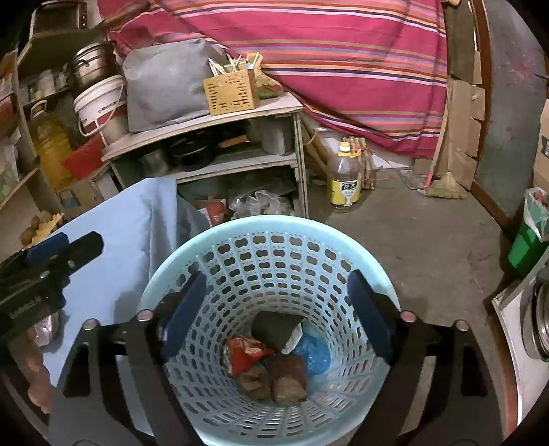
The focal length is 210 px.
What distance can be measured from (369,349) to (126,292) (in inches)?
11.48

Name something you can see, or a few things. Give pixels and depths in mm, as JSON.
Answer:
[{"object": "red wrapper", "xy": [245, 353], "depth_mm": 293}, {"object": "light blue perforated basket", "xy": [275, 226], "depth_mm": 258}]

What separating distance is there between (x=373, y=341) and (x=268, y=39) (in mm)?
1000

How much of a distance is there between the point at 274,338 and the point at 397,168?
1.335 meters

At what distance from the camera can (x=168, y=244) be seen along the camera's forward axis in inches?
12.78

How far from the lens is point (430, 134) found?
96.1cm

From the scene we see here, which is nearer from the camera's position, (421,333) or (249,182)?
(421,333)

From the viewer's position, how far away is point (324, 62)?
0.730 m

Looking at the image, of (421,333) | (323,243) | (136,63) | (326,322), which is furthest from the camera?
(136,63)

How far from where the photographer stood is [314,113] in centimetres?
93.7

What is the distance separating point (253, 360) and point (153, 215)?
0.311 metres

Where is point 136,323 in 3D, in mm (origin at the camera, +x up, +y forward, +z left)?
(-43, 66, 57)

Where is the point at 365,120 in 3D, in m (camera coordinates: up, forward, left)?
(0.498, 0.920, -0.460)

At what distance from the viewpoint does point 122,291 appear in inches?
8.40

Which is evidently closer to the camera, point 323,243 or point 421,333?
point 421,333

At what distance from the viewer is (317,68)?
2.461ft

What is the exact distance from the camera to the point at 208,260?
10.16 inches

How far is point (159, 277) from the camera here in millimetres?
202
